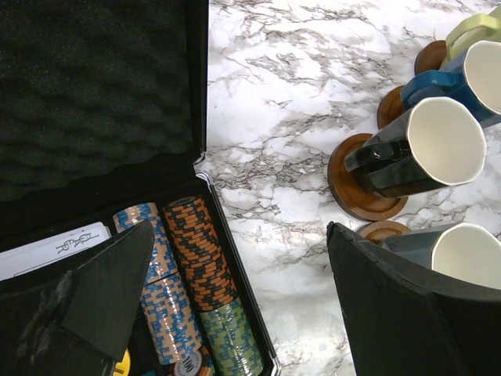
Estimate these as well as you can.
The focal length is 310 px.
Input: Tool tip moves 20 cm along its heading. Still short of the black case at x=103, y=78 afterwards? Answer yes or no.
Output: no
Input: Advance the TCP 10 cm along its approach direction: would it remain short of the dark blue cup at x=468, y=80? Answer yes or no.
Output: yes
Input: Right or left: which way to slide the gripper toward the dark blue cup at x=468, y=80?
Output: right
